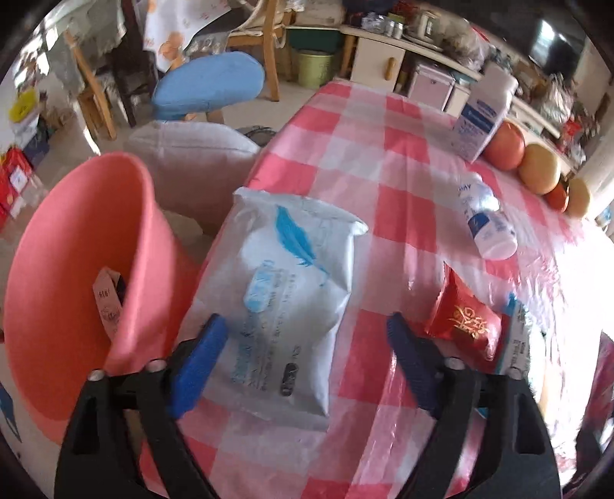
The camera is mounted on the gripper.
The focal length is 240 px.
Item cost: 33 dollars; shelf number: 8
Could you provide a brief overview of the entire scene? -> A table covered with a red and white checked cloth holds a silvery packet, a small red packet, white bottles and round produce. A large reddish container stands to the left, and two dark gripper fingers extend in from the lower edge. The cluttered room behind includes a blue-topped seat, wooden chair legs and a counter crowded with household items.
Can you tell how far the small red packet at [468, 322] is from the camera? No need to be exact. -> Approx. 5 inches.
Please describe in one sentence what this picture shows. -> The picture shows a gripper above a table with a checked plastic-covered cloth, on which a silvery packet, several smaller items and some round fruit-like objects are placed beside a large reddish tub.
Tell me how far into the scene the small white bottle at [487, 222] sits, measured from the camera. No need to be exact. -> Approx. 6 inches.
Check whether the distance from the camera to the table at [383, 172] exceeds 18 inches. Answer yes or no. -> No.
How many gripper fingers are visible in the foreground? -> Two gripper fingers are visible.
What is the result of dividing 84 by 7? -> Twelve
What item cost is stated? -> The stated item cost is 33 dollars.
